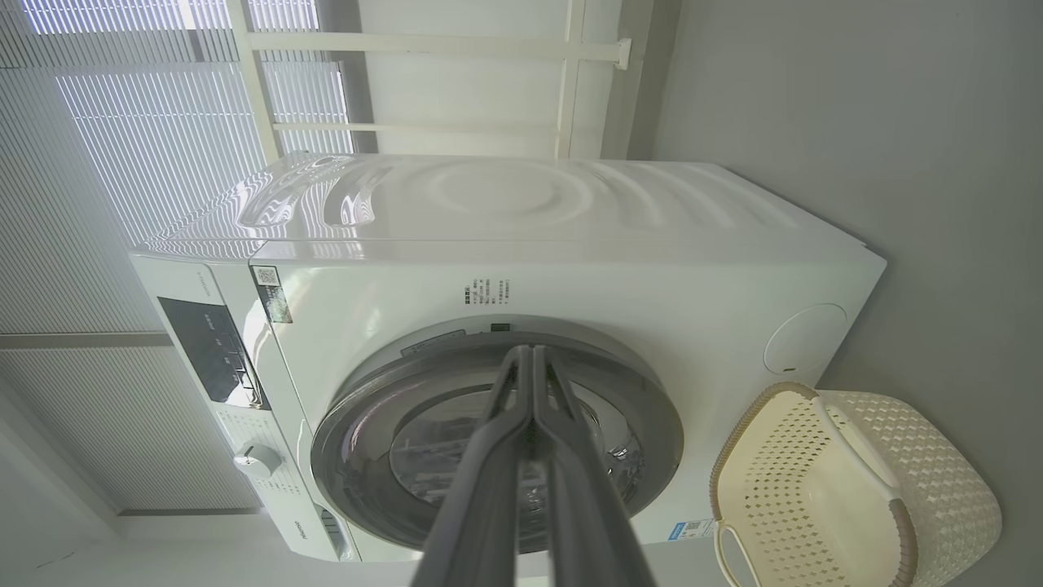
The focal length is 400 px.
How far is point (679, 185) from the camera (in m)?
0.635
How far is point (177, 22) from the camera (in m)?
1.061
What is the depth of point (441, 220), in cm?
48.8
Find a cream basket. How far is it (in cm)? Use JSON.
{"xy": [852, 500], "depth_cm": 51.9}
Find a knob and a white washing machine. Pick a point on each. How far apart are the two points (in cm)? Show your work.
Knob: pixel (255, 459), depth: about 55.3 cm
White washing machine: pixel (353, 286), depth: about 40.8 cm
Gap across the image: about 30.2 cm
Depth gap = 55.3 - 40.8 = 14.5 cm
Distance = sqrt(gap across the image^2 + depth gap^2) = sqrt(30.2^2 + 14.5^2) = 33.5 cm
